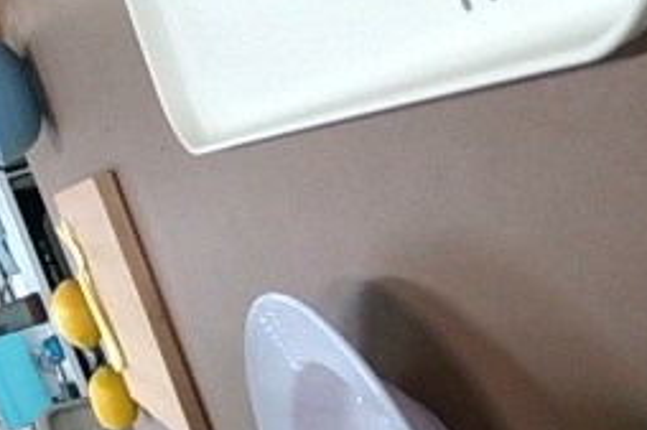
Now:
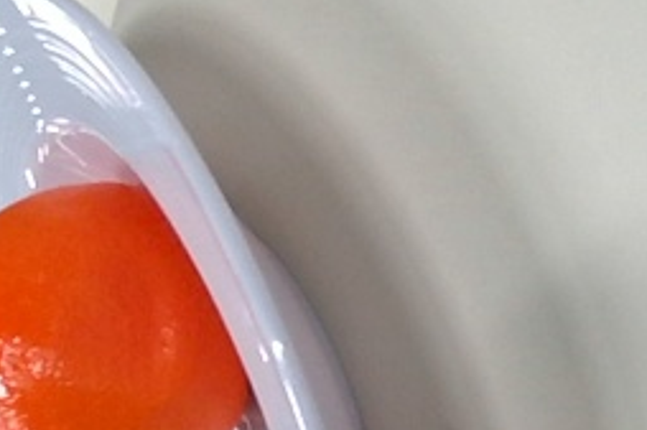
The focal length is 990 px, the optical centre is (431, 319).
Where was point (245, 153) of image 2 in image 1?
out of view
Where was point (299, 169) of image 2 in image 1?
out of view
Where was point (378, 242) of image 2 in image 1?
out of view
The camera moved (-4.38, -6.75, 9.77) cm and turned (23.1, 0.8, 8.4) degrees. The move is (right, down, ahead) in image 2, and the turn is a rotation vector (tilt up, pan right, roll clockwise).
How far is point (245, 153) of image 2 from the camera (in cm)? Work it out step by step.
Match in image 1: out of view, so can't triangulate
Estimated depth ≈ 21.3 cm
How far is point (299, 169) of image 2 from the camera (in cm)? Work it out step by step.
Match in image 1: out of view, so can't triangulate
Estimated depth ≈ 19.6 cm
